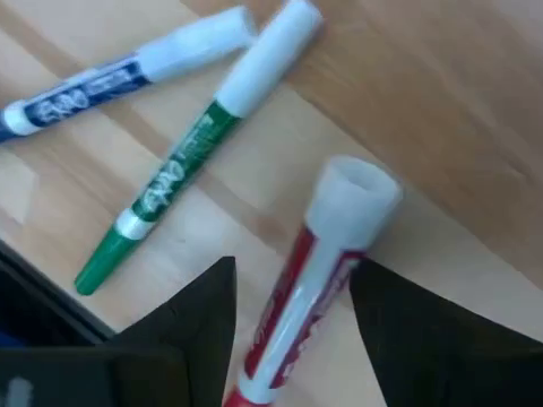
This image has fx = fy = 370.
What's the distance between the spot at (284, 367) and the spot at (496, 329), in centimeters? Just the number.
6.0
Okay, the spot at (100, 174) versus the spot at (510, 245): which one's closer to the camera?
spot at (510, 245)
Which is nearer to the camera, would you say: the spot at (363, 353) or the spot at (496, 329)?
spot at (496, 329)
